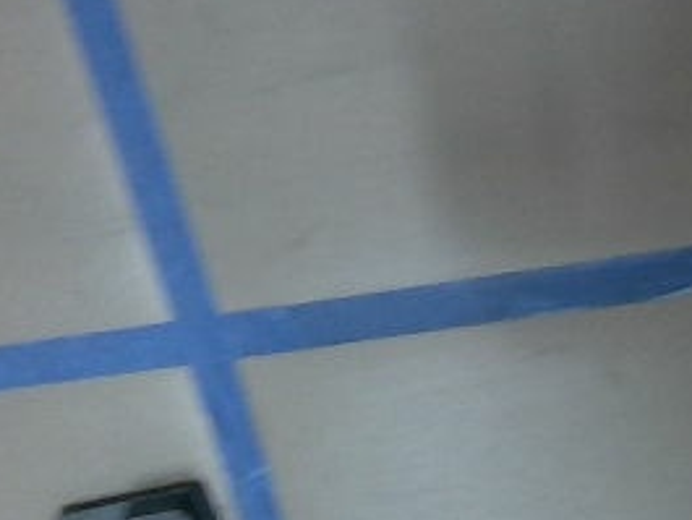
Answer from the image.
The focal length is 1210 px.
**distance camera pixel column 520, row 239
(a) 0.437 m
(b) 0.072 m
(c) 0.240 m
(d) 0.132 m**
(c) 0.240 m

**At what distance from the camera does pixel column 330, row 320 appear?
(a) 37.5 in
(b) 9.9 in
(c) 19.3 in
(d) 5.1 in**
(b) 9.9 in

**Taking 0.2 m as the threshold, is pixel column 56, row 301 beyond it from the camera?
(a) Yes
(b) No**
(a) Yes

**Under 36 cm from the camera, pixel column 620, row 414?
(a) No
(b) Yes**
(b) Yes

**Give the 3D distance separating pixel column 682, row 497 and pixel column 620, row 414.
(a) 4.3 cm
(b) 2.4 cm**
(b) 2.4 cm

